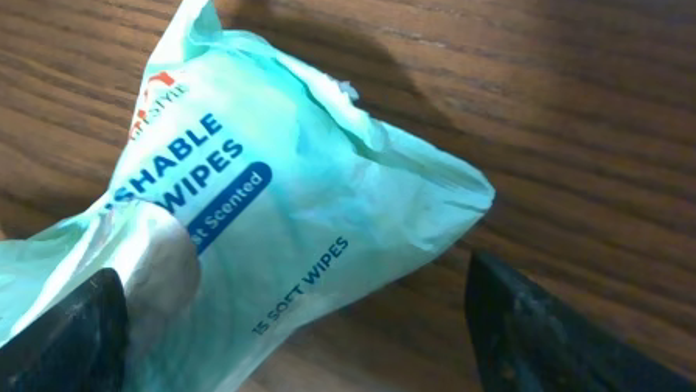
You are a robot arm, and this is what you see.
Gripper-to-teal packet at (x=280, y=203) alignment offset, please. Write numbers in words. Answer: Left zero centimetres / up two centimetres.
